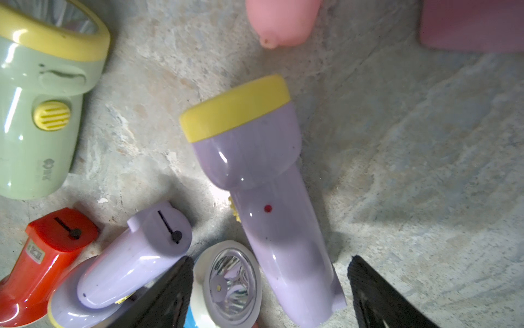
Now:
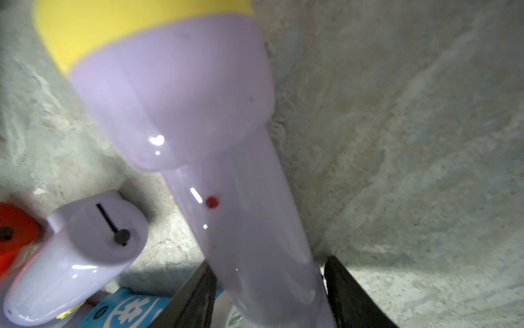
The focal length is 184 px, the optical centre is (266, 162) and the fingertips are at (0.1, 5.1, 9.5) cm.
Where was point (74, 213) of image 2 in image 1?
[146, 217]
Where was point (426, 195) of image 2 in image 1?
[406, 207]
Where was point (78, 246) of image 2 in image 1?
[151, 242]
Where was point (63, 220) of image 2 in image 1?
[138, 223]
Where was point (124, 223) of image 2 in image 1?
[176, 226]
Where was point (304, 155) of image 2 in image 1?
[315, 177]
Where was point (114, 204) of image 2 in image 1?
[169, 211]
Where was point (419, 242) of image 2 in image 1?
[403, 243]
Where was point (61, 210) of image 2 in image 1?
[137, 215]
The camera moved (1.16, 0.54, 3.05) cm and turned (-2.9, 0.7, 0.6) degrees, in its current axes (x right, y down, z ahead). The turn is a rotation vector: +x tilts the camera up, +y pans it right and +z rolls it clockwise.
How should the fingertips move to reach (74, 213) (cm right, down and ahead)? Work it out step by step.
Same point in image 1: (146, 217)
Lens distortion: small
With the camera's turn undone = (146, 217) rotated by (2.9, -0.7, -0.6) degrees = (145, 209)
Disparity in x = 145 - 74 = 71 px
Pixels from centre = 145 - 266 = -121 px
Depth = (focal length · move right - pixels from centre · move ahead) / disparity = (184 · 1.16 - (-121) · 3.05) / 71 = (213.44 - (-369.05)) / 71 = 582.49 / 71 = 8.2 cm
Right of the camera ≈ -8.6 cm
Down from the camera ≈ 2.1 cm
From the fingertips = (right, down, depth) - fingertips = (-8.6, 2.1, 8.2) - (0.1, 5.1, 9.5) = (-8.7, -3.0, -1.3) cm
Between the fingers? no
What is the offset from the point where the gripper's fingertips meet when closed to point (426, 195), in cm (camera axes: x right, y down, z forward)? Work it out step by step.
Same point in image 1: (406, 207)
Lens distortion: small
With the camera's turn undone = (406, 207) rotated by (2.9, -0.7, -0.6) degrees = (401, 195)
Disparity in x = 401 - 426 = -25 px
Pixels from centre = 401 - 266 = 135 px
Depth = (focal length · move right - pixels from centre · move ahead) / disparity = (184 · 1.16 - 135 · 3.05) / (-25) = (213.44 - 411.75) / (-25) = -198.31 / (-25) = 7.9 cm
Right of the camera = (x - centre x) · depth / focal length = (426 - 266) · 7.9 / 184 = 6.9 cm
Down from the camera = (y - centre y) · depth / focal length = (195 - 162) · 7.9 / 184 = 1.4 cm
From the fingertips = (right, down, depth) - fingertips = (6.9, 1.4, 7.9) - (0.1, 5.1, 9.5) = (6.8, -3.7, -1.6) cm
Between the fingers? no
